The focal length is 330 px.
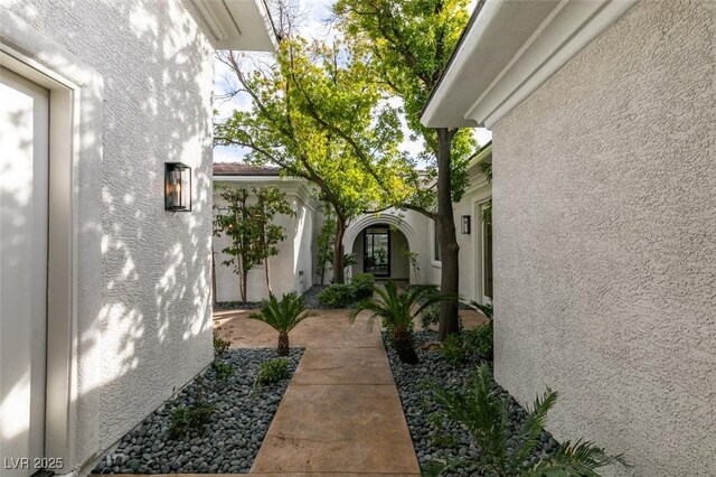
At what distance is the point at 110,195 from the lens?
10.0 ft

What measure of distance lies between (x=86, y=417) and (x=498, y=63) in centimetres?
511

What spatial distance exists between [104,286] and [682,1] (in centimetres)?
467

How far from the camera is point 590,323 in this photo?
2752 mm

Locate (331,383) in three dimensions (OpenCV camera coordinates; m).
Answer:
(-0.38, 2.07, 4.76)

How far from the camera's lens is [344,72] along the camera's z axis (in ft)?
30.0

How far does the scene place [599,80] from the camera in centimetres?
262

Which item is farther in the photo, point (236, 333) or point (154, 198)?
point (236, 333)

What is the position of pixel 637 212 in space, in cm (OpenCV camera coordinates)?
(191, -18, 229)

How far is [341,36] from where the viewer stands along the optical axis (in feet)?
28.3

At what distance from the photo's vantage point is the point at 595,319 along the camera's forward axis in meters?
2.69

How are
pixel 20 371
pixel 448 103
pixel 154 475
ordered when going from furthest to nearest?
pixel 448 103
pixel 154 475
pixel 20 371

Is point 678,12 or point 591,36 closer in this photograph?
point 678,12

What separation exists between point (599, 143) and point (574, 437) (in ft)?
8.29

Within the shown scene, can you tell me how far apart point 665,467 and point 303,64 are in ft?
30.4

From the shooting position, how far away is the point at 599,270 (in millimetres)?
2645

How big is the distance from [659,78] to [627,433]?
240cm

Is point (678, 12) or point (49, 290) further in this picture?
point (49, 290)

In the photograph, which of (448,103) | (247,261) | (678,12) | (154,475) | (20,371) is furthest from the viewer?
(247,261)

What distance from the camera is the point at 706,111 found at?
6.02 ft

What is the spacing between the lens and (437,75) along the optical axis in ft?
21.8

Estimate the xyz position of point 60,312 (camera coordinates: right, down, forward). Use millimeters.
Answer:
(-2308, 578, 2588)

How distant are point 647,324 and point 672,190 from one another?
0.88m
